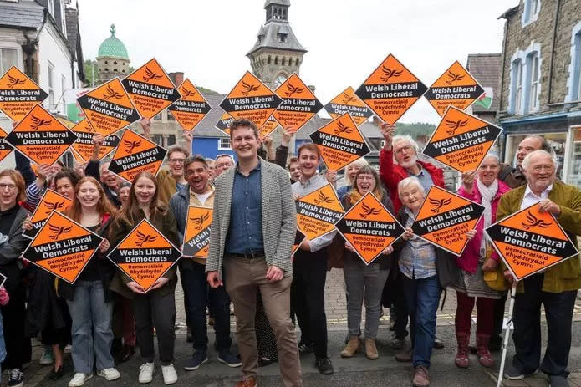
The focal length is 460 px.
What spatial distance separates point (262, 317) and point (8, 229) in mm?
2713

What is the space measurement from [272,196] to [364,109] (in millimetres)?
3946

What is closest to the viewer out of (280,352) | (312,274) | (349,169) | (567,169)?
(280,352)

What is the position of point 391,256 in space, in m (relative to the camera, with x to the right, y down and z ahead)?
(1.06, 0.66, 4.83)

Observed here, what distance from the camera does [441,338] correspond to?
540 cm

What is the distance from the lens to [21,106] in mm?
6064

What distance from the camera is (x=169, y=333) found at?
442 centimetres

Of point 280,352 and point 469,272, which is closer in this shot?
point 280,352

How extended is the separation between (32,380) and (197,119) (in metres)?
3.90

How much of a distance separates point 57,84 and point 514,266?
19.6 meters

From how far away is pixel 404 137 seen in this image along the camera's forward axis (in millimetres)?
5182

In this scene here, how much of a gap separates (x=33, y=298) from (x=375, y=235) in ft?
11.1

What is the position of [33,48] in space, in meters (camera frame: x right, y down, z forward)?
(-8.33, -4.72, 14.71)

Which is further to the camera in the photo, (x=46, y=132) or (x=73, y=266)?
(x=46, y=132)

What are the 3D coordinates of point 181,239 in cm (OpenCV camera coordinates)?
(-111, 47, 462)

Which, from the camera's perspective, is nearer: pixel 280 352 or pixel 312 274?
pixel 280 352

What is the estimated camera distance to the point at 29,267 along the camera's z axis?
15.0 ft

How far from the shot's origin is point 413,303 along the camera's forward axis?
14.7ft

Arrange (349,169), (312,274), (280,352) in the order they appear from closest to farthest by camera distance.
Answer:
(280,352) < (312,274) < (349,169)

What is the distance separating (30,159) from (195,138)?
134 ft

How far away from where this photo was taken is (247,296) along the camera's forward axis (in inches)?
155

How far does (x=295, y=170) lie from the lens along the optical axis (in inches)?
236

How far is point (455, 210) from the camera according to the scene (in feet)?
14.2
